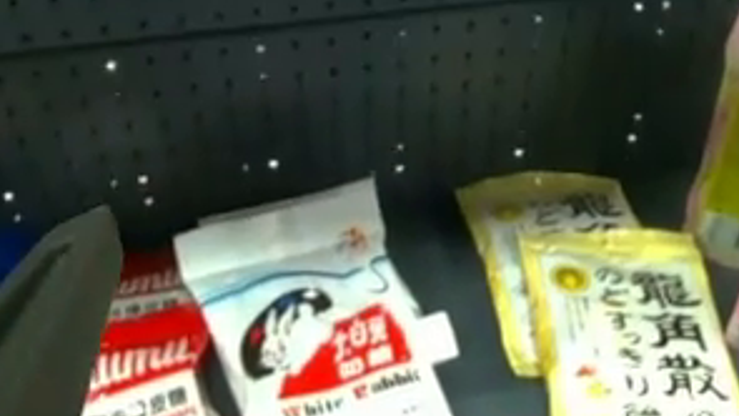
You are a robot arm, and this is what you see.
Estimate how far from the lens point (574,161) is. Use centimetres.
Relative to the camera, point (574,161) sits at a depth of 68.6 cm.
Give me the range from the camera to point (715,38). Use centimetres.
In this image, the depth of point (715,38) is roughly 64.0 cm.
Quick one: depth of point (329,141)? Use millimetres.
In this image, the depth of point (329,141) is roughly 631 mm.
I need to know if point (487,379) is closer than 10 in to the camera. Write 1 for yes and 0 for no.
0
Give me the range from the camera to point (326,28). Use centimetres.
Along the camera's viewing axis, point (326,28) is 57.7 cm out.
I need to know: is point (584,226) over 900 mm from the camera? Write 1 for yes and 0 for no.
0
